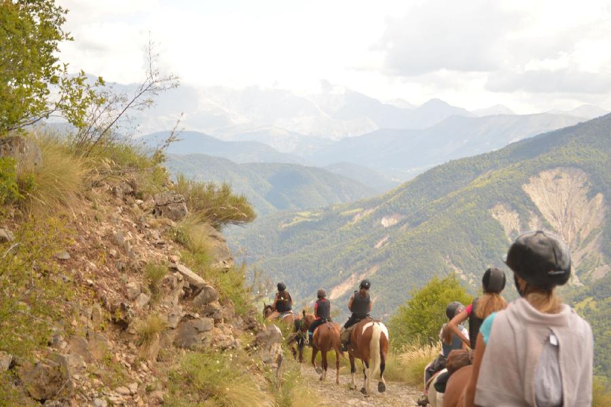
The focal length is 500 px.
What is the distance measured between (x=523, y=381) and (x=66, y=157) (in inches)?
321

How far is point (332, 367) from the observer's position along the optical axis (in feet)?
59.0

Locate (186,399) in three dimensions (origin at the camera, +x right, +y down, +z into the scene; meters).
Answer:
(-1.57, 2.57, 6.54)

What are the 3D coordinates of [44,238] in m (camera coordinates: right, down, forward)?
(-3.32, 0.45, 6.31)

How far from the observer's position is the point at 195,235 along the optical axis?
10.9 m

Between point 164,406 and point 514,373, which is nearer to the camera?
point 514,373

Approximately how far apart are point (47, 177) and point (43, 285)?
3.21 metres

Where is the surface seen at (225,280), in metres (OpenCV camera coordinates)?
(-1.64, 1.58, 10.14)

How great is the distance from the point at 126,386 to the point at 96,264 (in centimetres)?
205

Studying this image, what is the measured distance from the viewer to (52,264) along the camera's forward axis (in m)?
6.14

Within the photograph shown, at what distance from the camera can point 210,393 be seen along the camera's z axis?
22.7 ft

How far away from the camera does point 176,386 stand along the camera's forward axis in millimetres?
6664

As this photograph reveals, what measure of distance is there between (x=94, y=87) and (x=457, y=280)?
2326cm

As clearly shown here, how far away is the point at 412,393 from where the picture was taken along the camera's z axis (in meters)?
13.6

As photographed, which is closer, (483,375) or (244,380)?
(483,375)

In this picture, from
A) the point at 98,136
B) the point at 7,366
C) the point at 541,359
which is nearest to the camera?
the point at 541,359

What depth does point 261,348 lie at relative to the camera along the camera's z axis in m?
9.43

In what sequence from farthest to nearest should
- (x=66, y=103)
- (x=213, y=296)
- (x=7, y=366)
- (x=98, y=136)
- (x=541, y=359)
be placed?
(x=98, y=136), (x=213, y=296), (x=66, y=103), (x=7, y=366), (x=541, y=359)

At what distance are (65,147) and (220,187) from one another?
5650 mm

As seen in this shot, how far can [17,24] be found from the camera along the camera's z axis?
21.8ft

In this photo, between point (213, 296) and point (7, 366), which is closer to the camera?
point (7, 366)

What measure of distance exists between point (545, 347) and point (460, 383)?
118 inches

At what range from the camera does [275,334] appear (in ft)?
32.7
